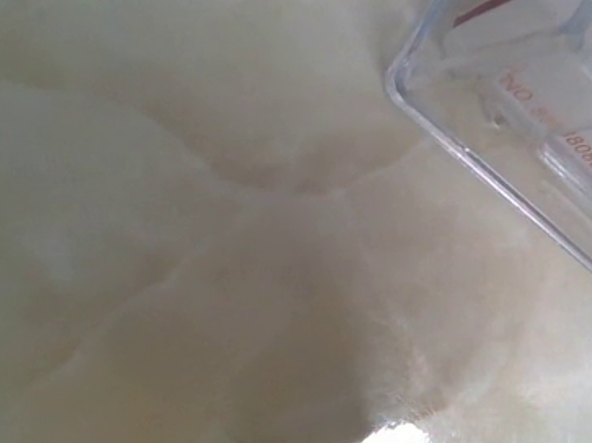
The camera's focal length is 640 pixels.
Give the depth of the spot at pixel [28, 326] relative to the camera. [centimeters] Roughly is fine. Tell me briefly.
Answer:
From the lens, the spot at pixel [28, 326] is about 8 centimeters away.
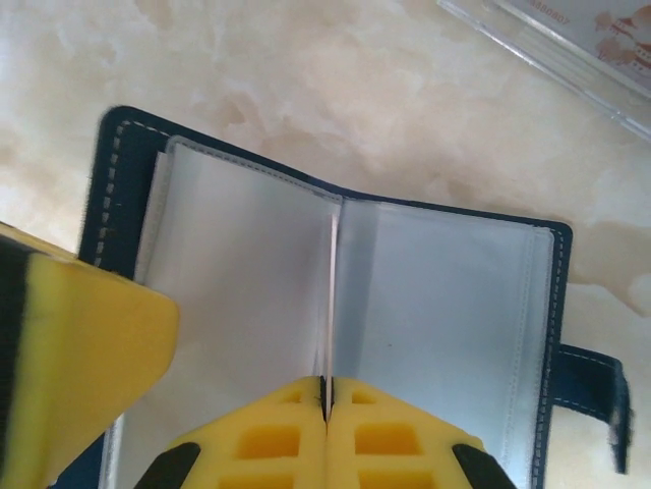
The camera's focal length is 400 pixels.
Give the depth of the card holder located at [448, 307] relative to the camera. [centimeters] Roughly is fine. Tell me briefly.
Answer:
From the lens, the card holder located at [448, 307] is about 13 centimeters away.
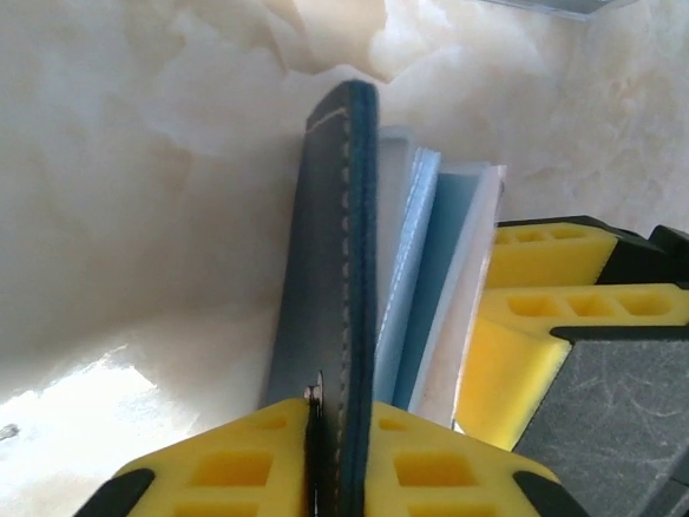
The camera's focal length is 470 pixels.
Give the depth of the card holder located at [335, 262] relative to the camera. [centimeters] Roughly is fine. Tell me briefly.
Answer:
From the lens, the card holder located at [335, 262] is about 6 centimeters away.
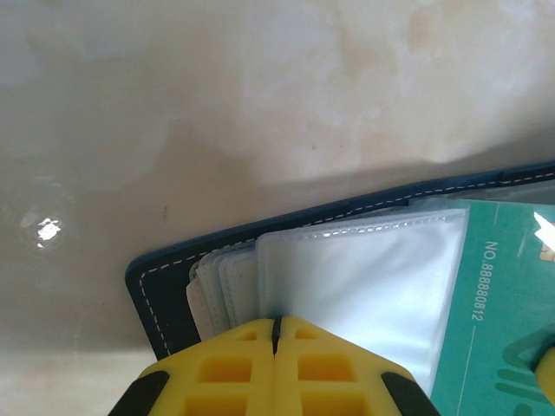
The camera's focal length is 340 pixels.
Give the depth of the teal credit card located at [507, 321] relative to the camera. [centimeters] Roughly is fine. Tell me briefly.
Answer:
From the lens, the teal credit card located at [507, 321] is about 9 centimeters away.
